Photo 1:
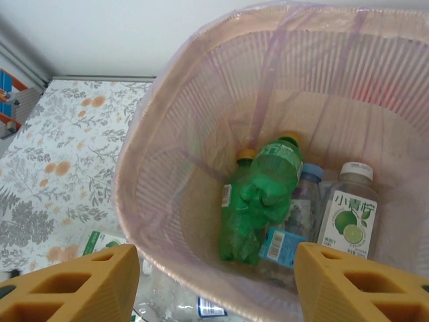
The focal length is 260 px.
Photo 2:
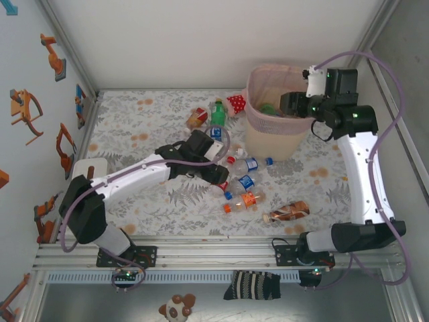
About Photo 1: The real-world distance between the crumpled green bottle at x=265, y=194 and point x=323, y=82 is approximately 6 inches.
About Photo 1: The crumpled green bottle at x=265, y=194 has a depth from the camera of 12 inches.
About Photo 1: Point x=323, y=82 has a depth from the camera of 12 inches.
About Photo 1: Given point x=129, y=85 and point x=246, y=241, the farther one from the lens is point x=129, y=85.
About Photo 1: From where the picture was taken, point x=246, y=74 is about 12 inches away.
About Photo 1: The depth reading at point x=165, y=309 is 17 inches.
